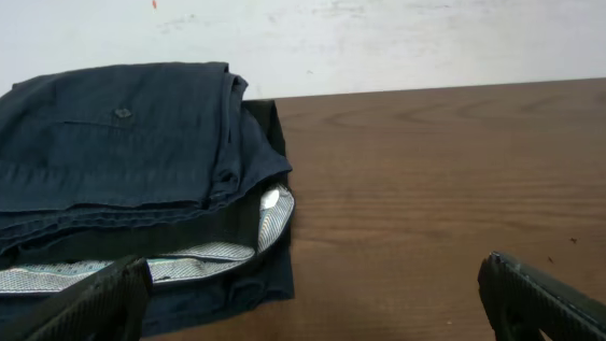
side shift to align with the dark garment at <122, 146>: 0.167m left
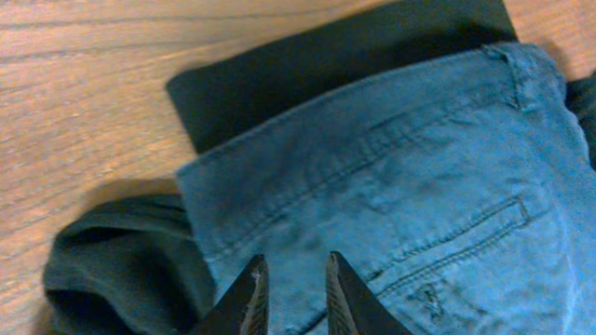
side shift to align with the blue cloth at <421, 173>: 0.064m right
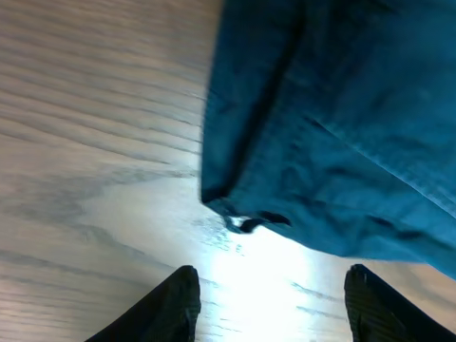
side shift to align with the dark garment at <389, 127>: 0.058m right
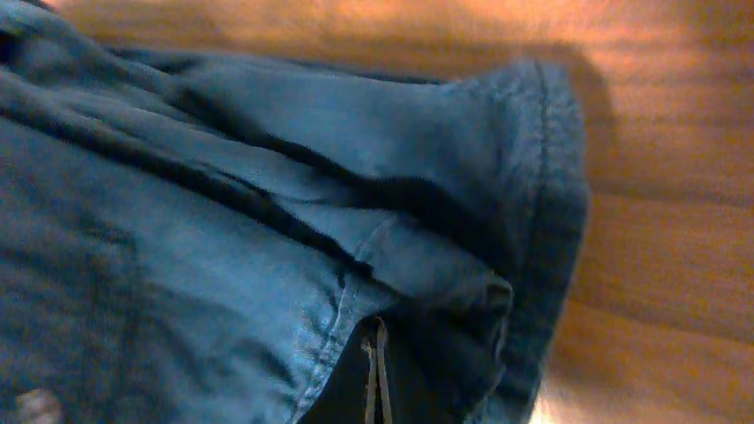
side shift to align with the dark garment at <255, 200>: 0.039m left
